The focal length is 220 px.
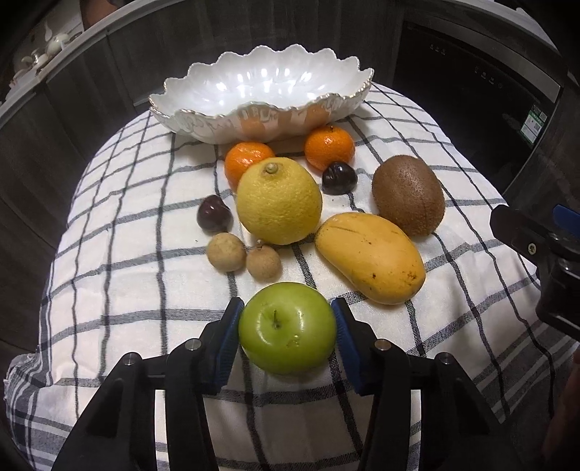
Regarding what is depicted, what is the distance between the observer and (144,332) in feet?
0.427

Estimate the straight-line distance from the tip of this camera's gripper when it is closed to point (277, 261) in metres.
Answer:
0.028

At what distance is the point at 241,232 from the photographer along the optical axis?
6.74 inches

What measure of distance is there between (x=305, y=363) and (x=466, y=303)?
14.2 centimetres

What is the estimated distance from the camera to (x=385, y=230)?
127 mm

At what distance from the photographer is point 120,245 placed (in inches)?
6.65

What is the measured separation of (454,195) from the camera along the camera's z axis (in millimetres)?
184

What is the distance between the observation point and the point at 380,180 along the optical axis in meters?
0.149

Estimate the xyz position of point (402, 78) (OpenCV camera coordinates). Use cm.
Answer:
(42.1, -61.9, 56.4)

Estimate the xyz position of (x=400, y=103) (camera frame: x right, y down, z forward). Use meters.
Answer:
(0.190, -0.241, 0.286)

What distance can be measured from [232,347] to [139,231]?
15.6 cm

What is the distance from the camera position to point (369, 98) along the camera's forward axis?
0.947ft

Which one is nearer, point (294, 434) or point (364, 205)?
point (294, 434)

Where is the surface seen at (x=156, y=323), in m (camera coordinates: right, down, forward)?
(-0.095, 0.056, 0.134)

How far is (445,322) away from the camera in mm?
126

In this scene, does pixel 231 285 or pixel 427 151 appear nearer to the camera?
pixel 231 285

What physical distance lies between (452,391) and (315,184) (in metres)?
0.124

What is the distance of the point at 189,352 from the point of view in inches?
2.64

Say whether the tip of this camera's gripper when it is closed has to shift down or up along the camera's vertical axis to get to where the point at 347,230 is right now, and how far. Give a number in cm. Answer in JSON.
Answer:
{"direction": "up", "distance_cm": 4.5}

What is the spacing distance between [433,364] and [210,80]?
0.425 metres

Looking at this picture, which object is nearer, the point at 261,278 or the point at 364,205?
the point at 261,278

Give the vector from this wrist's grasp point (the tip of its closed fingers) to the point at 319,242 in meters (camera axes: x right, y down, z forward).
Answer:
(0.021, -0.037, 0.015)

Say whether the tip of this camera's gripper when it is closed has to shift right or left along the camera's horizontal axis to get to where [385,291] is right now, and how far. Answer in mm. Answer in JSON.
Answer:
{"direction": "right", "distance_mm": 56}

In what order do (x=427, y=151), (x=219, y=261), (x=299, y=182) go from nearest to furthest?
(x=299, y=182) < (x=219, y=261) < (x=427, y=151)

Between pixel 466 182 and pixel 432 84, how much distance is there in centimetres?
54.4

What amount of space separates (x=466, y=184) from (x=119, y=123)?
1058 millimetres

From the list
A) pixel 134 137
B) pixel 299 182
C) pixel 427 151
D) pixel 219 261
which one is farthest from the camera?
pixel 134 137
